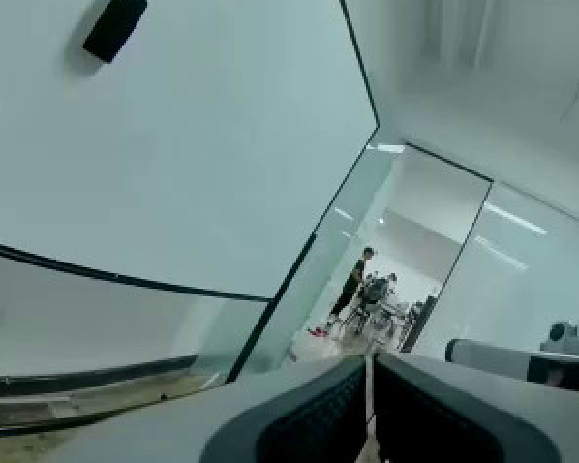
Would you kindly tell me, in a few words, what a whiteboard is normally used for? Writing and drawing with markers
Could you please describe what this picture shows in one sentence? A tilted view from a gripper shows a large whiteboard with a black object on it, glass panels, and a person in dark clothes standing in a bright room beyond.
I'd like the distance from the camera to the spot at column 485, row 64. It's 2.01 m away.
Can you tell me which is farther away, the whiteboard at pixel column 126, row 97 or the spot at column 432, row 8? The spot at column 432, row 8 is further away.
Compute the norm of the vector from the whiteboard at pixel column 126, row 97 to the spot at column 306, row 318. Around 2.09 m, point to point.
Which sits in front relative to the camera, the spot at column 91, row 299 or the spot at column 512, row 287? The spot at column 91, row 299, it seems.
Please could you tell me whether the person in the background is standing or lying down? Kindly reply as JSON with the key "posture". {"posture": "standing"}
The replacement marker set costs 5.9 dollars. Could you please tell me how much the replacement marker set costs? The replacement marker set costs 5.9 dollars.
